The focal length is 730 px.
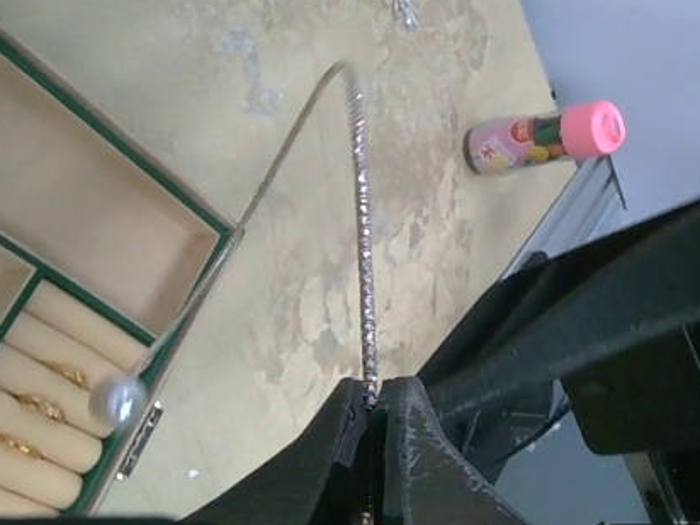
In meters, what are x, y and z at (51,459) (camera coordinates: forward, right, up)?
(0.313, -0.122, -0.081)

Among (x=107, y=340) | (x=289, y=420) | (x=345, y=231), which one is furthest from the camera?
(x=345, y=231)

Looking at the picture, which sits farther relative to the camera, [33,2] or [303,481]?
[33,2]

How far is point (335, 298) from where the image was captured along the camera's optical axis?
509 millimetres

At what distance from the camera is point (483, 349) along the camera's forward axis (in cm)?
18.3

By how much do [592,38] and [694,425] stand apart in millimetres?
646

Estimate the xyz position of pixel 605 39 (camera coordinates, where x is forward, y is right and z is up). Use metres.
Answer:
(0.735, 0.266, 0.231)

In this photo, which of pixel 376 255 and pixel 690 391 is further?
pixel 376 255

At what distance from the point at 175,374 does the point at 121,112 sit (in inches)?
5.70

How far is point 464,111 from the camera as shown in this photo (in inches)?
24.82

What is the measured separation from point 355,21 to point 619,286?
0.43 metres

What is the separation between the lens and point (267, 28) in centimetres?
47.8

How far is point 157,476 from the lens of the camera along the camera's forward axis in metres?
0.41

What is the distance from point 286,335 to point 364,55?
0.22 meters

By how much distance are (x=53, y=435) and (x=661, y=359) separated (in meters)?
0.24

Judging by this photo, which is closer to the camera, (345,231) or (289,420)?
(289,420)

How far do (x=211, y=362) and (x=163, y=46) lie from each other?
7.15 inches

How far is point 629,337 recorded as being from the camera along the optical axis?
15.5 cm

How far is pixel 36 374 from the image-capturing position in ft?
1.02

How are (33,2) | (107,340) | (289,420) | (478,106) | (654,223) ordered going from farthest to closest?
(478,106) → (289,420) → (33,2) → (107,340) → (654,223)

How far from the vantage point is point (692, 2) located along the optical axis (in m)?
0.66

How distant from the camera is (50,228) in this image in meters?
0.33

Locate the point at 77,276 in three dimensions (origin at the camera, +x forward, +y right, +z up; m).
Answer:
(0.332, -0.118, -0.006)
